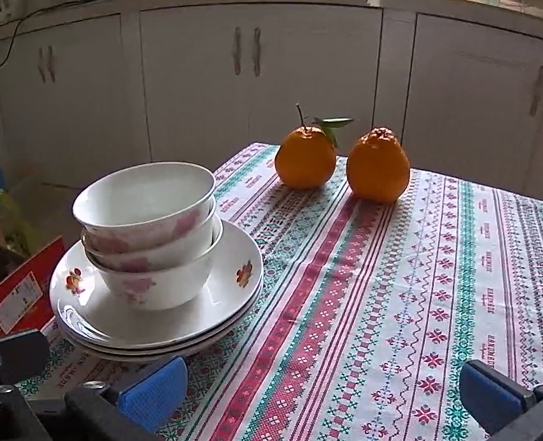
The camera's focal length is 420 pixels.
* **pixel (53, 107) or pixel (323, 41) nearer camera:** pixel (323, 41)
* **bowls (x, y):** (148, 237)
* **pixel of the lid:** Not found.
